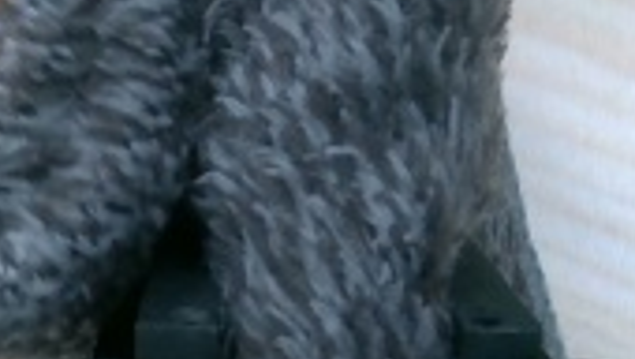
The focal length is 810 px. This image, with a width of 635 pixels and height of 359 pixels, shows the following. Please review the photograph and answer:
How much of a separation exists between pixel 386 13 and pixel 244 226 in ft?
0.080

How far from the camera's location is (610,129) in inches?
6.64

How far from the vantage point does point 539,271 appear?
5.60 inches

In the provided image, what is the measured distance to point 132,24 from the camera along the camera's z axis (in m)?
0.080

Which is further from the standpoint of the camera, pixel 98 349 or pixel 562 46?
pixel 562 46

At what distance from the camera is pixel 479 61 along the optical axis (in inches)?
3.33

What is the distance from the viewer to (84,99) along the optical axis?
0.080 meters

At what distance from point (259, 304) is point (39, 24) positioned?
35mm

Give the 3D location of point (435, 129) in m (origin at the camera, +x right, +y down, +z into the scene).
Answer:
(0.011, -0.005, 0.080)

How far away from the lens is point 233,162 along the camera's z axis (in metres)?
0.079

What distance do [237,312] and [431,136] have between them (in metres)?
0.025

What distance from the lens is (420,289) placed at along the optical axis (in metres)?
0.078

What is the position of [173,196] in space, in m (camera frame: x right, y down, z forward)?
(-0.015, 0.002, 0.085)

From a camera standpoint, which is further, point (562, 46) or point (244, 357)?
point (562, 46)

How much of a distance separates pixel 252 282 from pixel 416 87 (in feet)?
0.080

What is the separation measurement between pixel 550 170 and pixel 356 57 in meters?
0.096

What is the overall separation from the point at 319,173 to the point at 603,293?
0.319ft

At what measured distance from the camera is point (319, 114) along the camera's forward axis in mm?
78

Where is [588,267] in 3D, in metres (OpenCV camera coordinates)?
(0.050, 0.017, 0.158)

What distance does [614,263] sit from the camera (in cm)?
15.9
